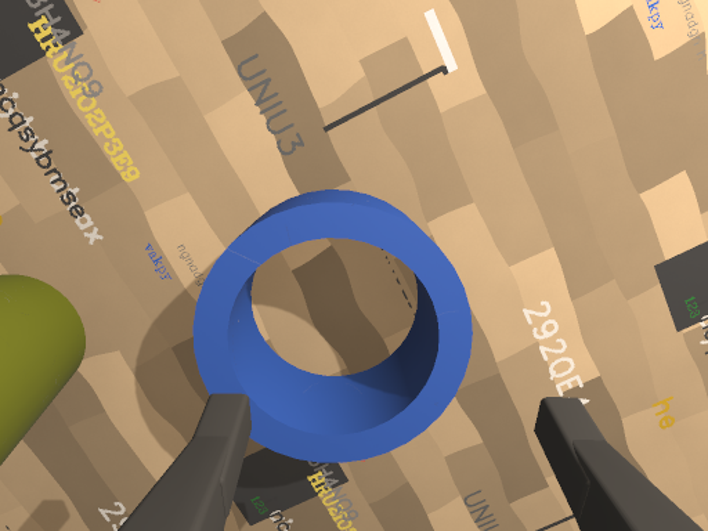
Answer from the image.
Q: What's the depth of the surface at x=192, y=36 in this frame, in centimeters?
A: 19.0 cm
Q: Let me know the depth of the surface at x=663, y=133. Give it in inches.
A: 8.1 in
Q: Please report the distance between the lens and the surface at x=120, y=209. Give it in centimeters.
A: 20.6 cm
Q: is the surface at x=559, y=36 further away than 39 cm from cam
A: Nope
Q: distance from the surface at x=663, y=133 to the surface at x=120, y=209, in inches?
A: 9.2 in
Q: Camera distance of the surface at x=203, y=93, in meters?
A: 0.196 m
